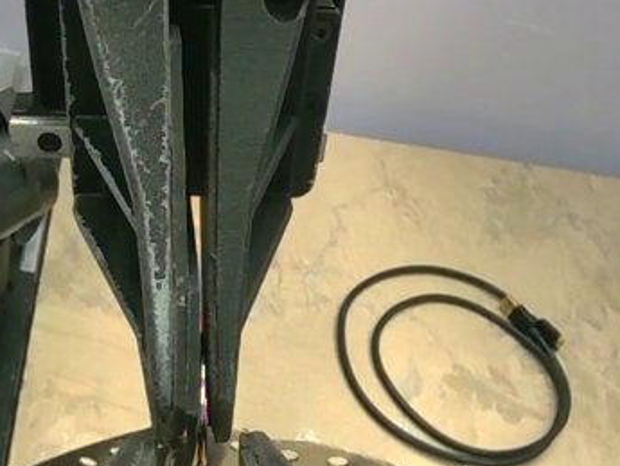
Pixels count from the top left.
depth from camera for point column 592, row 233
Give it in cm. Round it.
74
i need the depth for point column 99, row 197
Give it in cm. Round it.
18
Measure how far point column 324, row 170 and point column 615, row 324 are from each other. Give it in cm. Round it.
27
